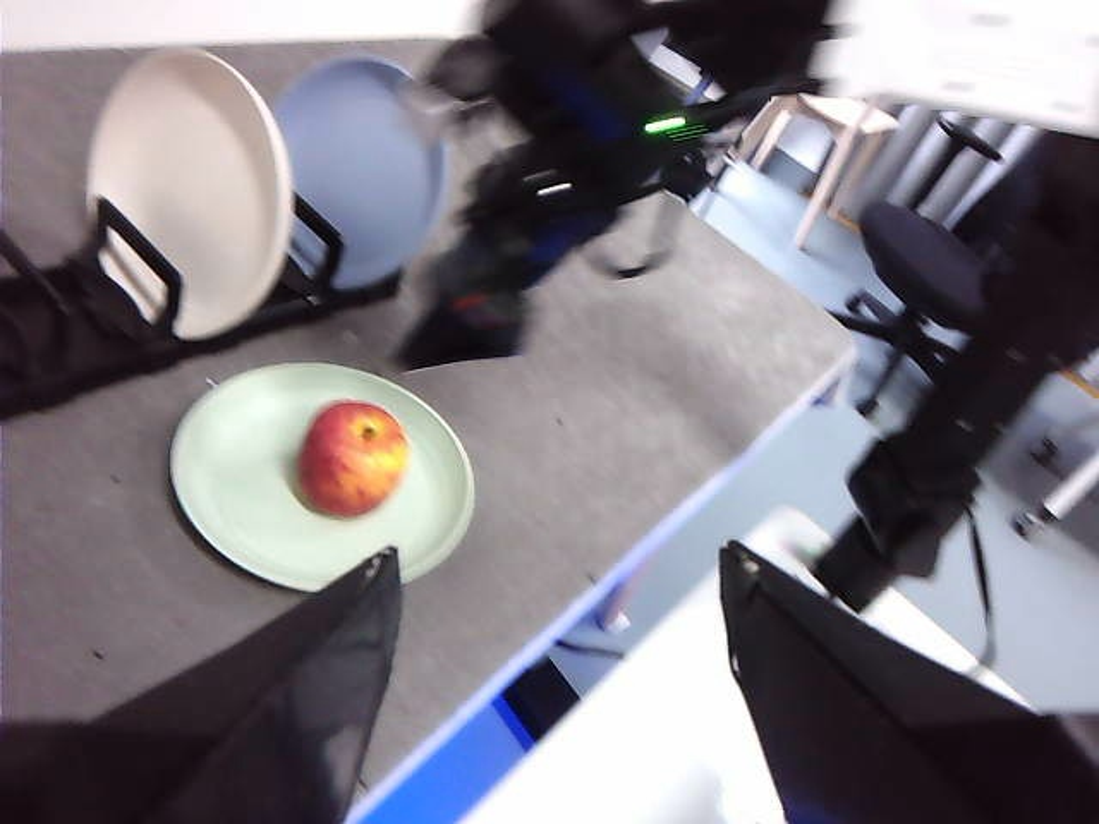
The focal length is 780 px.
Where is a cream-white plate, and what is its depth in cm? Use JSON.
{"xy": [191, 163], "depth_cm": 59.1}
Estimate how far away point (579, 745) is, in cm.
50.7
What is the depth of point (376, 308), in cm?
72.3
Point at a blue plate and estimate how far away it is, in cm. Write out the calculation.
Position in the image: (363, 163)
Edges: (333, 61), (406, 266)
Apparent span = sqrt((406 - 333)**2 + (266 - 61)**2) = 218 px
Real span ~ 19.0 cm
Distance = focal length * real span / apparent span = 780 * 19.0 / 218 = 68.0 cm
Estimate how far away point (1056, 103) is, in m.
0.37
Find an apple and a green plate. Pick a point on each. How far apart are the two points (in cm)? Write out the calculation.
Apple: at (356, 457), depth ~ 51.7 cm
Green plate: at (225, 498), depth ~ 52.2 cm
Difference in the image plane ~ 9.2 cm
Depth difference = 52.2 - 51.7 = 0.5 cm
Total distance = sqrt(difference in the image plane**2 + depth difference**2) = sqrt(9.2**2 + 0.5**2) = 9.2 cm
